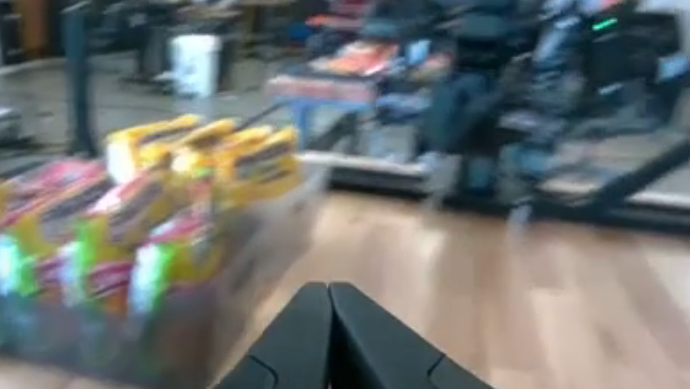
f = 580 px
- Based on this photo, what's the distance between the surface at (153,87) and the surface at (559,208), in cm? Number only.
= 509.0
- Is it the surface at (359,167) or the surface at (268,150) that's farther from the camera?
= surface at (359,167)
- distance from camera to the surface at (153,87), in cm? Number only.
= 528.1
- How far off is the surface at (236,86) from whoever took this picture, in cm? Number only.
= 541.4
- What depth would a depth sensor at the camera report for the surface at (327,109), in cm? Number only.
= 188.6
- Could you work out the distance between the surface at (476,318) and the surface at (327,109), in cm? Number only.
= 145.4
